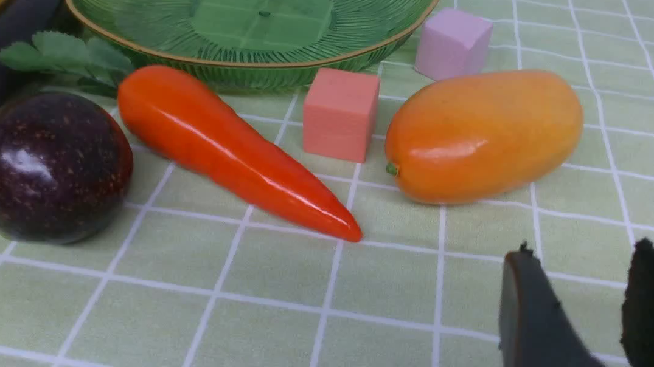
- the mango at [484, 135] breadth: 61 mm
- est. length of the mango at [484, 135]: 103 mm
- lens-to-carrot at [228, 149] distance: 262 mm
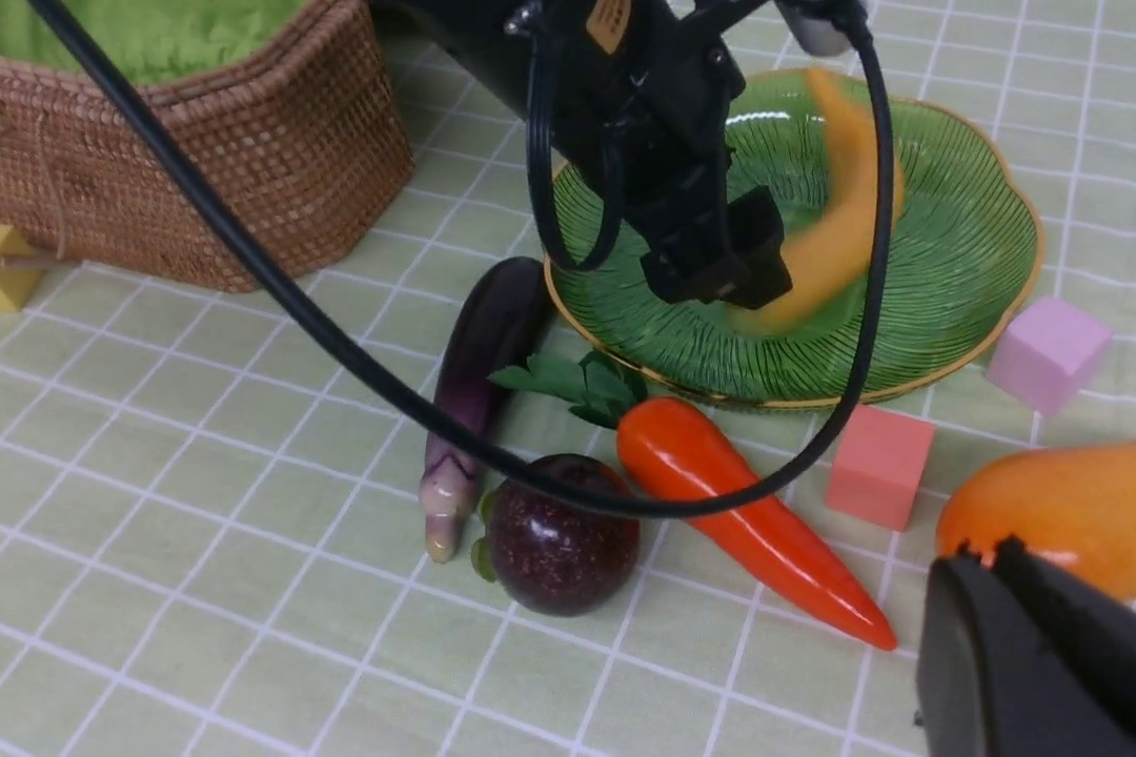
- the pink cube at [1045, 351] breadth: 45 mm
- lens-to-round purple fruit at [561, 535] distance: 359 mm
